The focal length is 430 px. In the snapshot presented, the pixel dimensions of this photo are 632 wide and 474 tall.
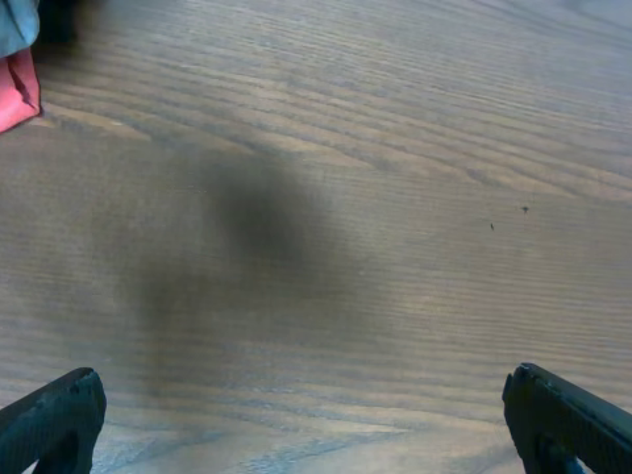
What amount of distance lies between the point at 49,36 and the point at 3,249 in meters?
0.16

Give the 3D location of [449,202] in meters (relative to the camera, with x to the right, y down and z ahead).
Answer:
(0.102, -0.027, 0.328)

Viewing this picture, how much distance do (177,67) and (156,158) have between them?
7.9 cm

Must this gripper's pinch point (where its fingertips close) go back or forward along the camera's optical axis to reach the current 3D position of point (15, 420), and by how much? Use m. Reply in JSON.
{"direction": "back", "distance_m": 0.028}

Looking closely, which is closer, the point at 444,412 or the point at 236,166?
the point at 444,412

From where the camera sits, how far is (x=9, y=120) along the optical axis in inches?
10.17

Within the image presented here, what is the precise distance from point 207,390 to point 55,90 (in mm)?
223

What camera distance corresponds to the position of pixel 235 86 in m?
0.32

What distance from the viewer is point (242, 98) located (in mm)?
317

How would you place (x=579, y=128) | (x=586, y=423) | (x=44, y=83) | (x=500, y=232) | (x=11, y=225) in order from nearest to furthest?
(x=586, y=423) < (x=11, y=225) < (x=44, y=83) < (x=500, y=232) < (x=579, y=128)

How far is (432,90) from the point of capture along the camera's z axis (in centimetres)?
36.7

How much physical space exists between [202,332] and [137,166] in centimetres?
11.7

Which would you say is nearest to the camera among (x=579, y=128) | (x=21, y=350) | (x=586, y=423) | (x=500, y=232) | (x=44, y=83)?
(x=586, y=423)

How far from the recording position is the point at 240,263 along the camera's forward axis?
27.0 centimetres

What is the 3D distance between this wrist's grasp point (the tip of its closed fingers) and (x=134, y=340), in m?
0.18

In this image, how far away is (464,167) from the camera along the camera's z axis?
343 millimetres

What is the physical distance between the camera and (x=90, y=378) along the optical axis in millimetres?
89

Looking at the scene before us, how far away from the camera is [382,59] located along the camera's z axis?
1.200 feet

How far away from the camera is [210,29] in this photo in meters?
0.34

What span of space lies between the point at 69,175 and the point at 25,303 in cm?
8.2

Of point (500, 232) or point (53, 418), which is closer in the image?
point (53, 418)

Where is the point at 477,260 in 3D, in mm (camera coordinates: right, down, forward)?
(118, 17, 315)

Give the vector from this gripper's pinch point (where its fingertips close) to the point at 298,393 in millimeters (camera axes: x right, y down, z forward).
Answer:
(-8, 58, 155)

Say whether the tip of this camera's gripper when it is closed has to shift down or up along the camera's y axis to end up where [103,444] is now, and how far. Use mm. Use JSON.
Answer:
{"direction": "down", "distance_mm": 74}

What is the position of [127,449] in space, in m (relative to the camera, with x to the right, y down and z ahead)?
(-0.098, 0.111, 0.219)

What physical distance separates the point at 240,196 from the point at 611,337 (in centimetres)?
29.0

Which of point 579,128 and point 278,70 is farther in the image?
point 579,128
